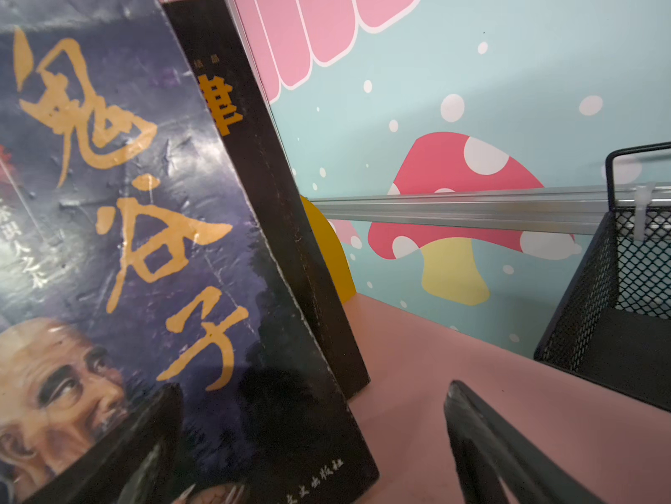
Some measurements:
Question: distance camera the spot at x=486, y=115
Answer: The distance from the camera to the spot at x=486, y=115 is 30.8 cm.

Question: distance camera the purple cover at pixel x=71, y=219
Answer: The distance from the camera to the purple cover at pixel x=71, y=219 is 8.3 cm.

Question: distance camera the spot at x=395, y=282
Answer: The distance from the camera to the spot at x=395, y=282 is 54.0 cm.

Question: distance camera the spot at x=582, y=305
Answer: The distance from the camera to the spot at x=582, y=305 is 20.1 cm.

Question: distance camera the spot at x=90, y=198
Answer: The distance from the camera to the spot at x=90, y=198 is 8.5 cm.

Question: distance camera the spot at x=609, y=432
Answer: The distance from the camera to the spot at x=609, y=432 is 12.2 cm.

